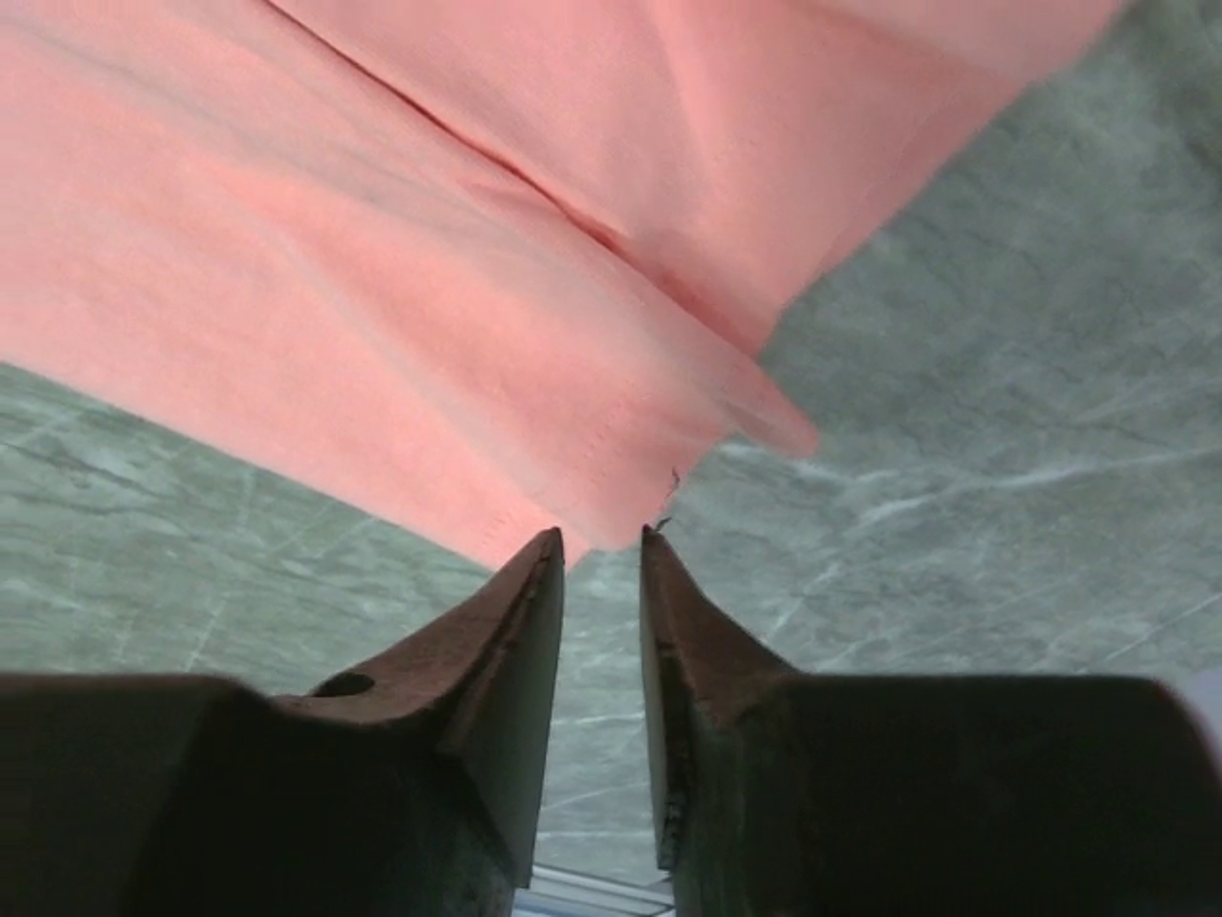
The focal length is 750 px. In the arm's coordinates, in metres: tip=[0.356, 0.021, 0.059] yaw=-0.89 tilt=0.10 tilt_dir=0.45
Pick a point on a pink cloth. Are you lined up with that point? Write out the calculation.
Pink cloth: pixel (455, 262)
Spot straight below the gripper: (600, 422)
Offset right in the image ≈ -0.029 m
Offset up in the image ≈ 0.039 m
Image right, in the arm's axes = (cos(yaw), sin(yaw)) = (cos(-0.89), sin(-0.89)) = (0.629, -0.777)
Image up, in the arm's axes = (-sin(yaw), cos(yaw)) = (0.777, 0.629)
Move = offset right × image right + offset up × image up = -0.029 × (0.629, -0.777) + 0.039 × (0.777, 0.629) = (0.012, 0.047) m
Goal = tip + move = (0.356, 0.021) + (0.012, 0.047) = (0.368, 0.068) m
Distance to move = √(0.012² + 0.047²) = 0.049 m
Lined up (within 0.02 m)? 0.049 ≥ 0.02, so no
